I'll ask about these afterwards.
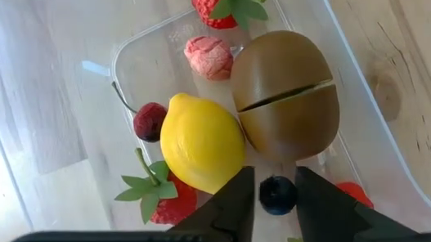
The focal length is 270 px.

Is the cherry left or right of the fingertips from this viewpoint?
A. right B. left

B.

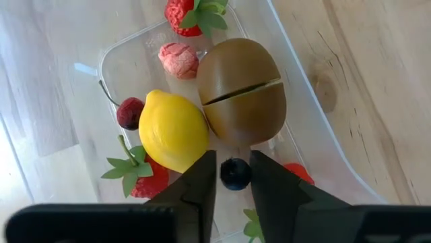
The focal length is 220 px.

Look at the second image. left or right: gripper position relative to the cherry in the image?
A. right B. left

A.

